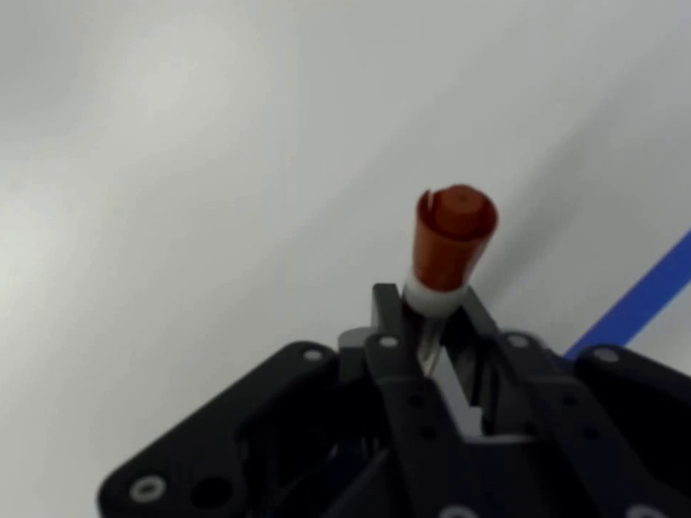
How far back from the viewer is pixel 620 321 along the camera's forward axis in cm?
33.2

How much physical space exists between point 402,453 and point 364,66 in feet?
0.815

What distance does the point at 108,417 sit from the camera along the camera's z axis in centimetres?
29.7

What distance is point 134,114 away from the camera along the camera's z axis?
27.7 centimetres

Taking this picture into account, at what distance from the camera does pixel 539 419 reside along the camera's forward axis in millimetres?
95

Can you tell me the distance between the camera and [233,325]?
29.9 centimetres

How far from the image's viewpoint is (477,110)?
303 millimetres

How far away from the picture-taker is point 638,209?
0.324 m

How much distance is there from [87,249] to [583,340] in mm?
295

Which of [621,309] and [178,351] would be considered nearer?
[178,351]

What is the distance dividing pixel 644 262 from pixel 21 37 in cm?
37.2

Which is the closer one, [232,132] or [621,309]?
[232,132]

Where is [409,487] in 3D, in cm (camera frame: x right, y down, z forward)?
(0.9, 3.2, 7.5)

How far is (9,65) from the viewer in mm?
266

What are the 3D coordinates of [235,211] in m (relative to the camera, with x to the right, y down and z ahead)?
(-0.061, -0.027, 0.291)

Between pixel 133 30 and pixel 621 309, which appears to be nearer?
pixel 133 30

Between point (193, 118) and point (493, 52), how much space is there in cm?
17.0
